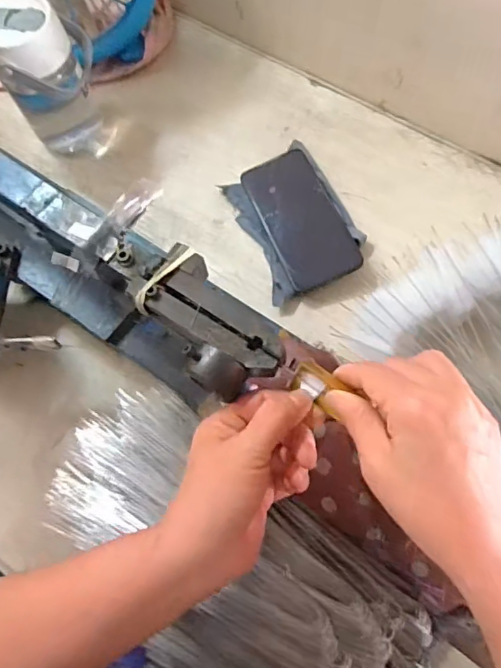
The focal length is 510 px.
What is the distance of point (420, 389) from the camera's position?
271mm

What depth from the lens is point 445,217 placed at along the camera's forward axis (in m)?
0.553

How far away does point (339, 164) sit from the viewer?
57.0cm

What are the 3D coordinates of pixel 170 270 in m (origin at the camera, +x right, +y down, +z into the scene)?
(-0.056, -0.046, 0.359)

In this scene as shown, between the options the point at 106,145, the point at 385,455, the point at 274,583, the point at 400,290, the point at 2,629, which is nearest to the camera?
the point at 385,455

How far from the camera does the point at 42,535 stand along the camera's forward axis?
0.471 meters

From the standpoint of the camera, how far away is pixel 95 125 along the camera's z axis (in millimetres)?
601

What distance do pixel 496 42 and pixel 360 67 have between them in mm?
156

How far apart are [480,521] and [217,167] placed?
46.5 cm

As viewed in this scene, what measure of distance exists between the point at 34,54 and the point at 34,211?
19.9 centimetres

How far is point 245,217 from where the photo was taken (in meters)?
0.552

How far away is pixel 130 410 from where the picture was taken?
482mm

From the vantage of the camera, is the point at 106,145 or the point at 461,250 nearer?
the point at 461,250

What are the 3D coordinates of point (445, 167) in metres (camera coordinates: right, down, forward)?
(0.226, -0.195, 0.568)

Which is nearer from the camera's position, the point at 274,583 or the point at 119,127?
the point at 274,583

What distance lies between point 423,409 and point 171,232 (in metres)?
0.372

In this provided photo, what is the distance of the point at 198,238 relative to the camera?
21.71 inches

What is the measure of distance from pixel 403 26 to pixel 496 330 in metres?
0.325

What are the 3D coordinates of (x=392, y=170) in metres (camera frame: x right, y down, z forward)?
(0.164, -0.190, 0.569)

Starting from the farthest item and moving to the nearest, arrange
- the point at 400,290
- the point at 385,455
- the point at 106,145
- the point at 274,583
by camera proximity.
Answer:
the point at 106,145
the point at 400,290
the point at 274,583
the point at 385,455

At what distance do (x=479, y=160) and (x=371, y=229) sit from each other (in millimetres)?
155

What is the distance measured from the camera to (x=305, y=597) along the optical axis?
399 millimetres
